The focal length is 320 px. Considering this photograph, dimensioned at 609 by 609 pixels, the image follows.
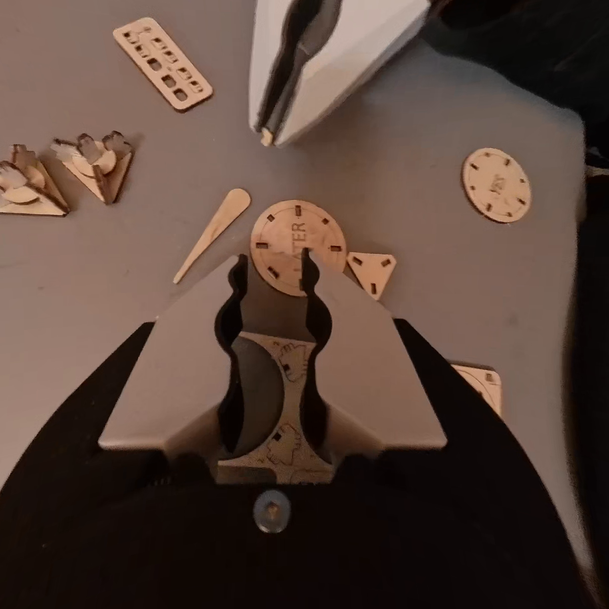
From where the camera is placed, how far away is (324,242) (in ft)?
0.570

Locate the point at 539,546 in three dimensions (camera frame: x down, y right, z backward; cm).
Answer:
(3.7, 3.6, -5.5)

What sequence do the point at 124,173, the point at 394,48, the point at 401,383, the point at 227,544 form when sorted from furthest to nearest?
the point at 124,173 > the point at 394,48 > the point at 401,383 > the point at 227,544

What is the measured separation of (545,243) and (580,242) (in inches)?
1.19

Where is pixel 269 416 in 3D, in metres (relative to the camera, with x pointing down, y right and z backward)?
(0.052, -0.017, -0.151)

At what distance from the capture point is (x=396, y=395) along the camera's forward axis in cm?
7.6

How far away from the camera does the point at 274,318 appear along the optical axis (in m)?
0.160

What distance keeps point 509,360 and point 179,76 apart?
245 mm

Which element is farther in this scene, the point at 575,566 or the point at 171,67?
the point at 171,67

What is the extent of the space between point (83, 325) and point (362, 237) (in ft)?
0.479

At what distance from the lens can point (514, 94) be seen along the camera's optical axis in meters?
0.243

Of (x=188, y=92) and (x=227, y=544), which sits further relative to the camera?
(x=188, y=92)

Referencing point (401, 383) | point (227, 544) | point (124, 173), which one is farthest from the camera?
point (124, 173)

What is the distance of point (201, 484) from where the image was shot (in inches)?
2.22

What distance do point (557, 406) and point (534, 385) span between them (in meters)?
0.019

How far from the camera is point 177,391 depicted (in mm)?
73

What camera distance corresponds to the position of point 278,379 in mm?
156

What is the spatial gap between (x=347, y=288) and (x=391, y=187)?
0.369 ft

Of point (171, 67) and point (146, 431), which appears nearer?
point (146, 431)

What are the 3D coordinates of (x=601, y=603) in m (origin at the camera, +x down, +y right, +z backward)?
(0.159, 0.157, -0.193)

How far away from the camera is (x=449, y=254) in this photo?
0.201m

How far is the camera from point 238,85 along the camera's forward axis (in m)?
0.174
